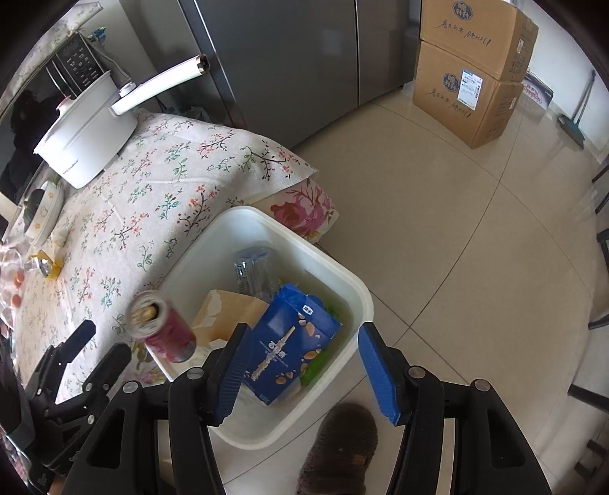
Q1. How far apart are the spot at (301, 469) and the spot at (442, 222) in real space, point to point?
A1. I get 0.652 m.

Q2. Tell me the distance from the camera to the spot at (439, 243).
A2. 0.502 m.

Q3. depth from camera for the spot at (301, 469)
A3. Approximately 0.339 m.

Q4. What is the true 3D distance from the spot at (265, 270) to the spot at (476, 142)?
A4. I'd say 0.824 m.

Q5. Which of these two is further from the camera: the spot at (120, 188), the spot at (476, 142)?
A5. The spot at (476, 142) is deeper.

